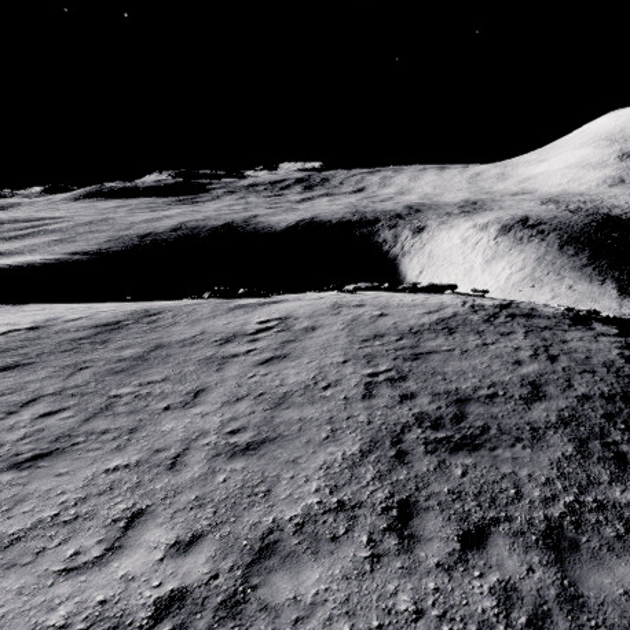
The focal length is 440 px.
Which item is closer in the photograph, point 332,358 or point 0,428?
point 0,428

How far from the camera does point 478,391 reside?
10.7 metres

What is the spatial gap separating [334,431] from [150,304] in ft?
48.6

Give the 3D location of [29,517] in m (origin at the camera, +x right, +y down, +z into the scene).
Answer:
(-4.43, 3.12, 7.20)

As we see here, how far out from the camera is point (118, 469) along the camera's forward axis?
27.0 feet

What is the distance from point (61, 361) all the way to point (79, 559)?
863 centimetres

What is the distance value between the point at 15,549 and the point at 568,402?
10840 mm

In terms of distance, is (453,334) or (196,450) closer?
(196,450)

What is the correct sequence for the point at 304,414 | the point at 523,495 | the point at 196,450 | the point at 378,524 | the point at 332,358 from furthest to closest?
the point at 332,358, the point at 304,414, the point at 196,450, the point at 523,495, the point at 378,524

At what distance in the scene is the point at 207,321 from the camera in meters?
16.7

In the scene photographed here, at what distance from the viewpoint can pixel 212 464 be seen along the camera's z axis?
8.26 metres

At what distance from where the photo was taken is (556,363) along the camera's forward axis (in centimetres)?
1227

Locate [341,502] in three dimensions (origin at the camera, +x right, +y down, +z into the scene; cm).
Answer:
(43, 292, 721)

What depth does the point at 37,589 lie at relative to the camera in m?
5.96

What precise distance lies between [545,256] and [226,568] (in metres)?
73.3

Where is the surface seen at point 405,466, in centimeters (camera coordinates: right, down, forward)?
(160, 266, 804)

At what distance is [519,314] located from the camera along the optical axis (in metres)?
17.2

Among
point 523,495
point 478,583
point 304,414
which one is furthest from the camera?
point 304,414

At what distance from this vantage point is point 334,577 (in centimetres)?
597

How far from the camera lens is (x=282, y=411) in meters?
9.92

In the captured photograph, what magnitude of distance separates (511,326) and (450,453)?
330 inches

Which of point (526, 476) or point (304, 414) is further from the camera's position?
point (304, 414)

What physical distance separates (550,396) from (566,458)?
97.7 inches
